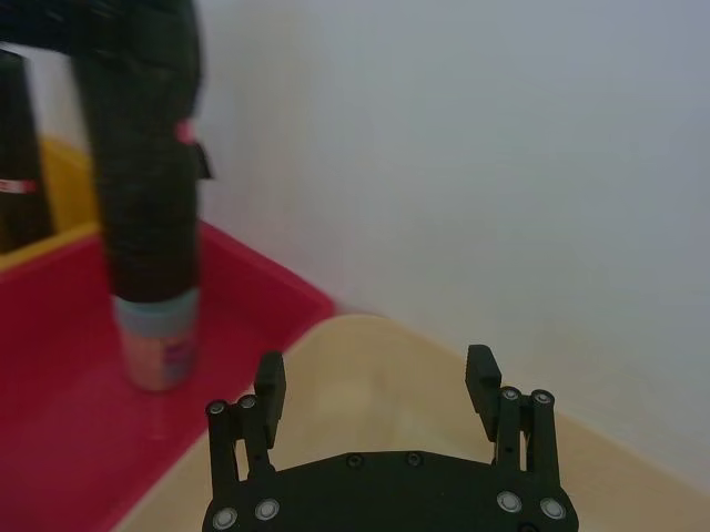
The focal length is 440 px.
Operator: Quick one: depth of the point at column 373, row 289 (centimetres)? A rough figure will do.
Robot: around 32 cm
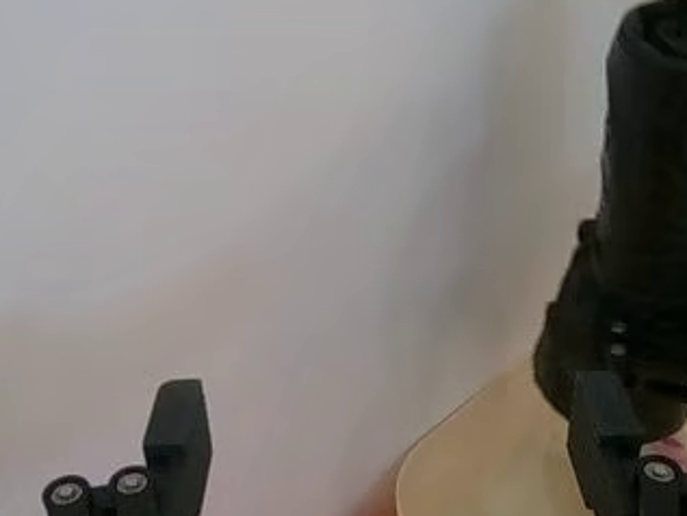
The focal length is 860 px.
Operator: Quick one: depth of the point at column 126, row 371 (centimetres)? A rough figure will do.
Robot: around 24 cm
